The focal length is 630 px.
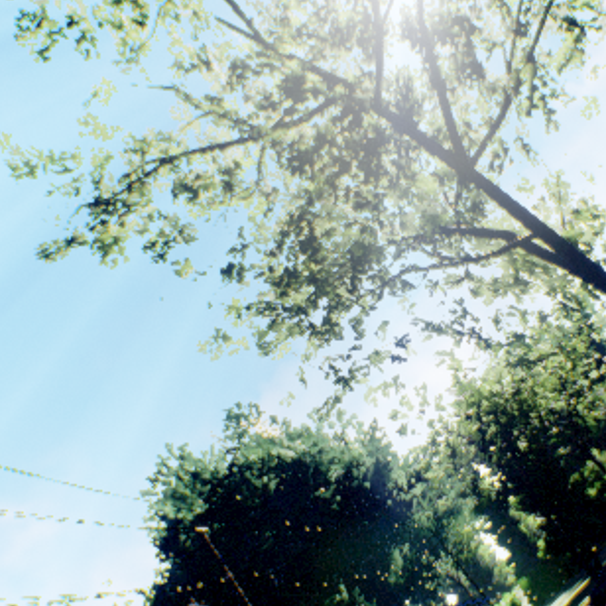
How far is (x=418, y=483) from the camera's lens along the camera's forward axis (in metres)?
64.2

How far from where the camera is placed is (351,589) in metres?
52.8

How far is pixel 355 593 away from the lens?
4878 cm

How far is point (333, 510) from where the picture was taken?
5895 centimetres

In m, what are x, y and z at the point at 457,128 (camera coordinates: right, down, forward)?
(3.97, -4.28, 15.43)

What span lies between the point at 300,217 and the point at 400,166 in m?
2.92

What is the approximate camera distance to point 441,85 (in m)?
13.7

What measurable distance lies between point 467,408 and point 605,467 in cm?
2640

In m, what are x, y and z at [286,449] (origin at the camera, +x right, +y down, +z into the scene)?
(-0.92, 14.01, 60.08)

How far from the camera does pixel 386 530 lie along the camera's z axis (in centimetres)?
6382

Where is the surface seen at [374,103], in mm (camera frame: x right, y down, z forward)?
(1609, -4009, 12963)

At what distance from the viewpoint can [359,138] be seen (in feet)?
48.0

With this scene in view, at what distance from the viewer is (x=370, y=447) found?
214 feet

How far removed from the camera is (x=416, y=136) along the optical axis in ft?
47.5
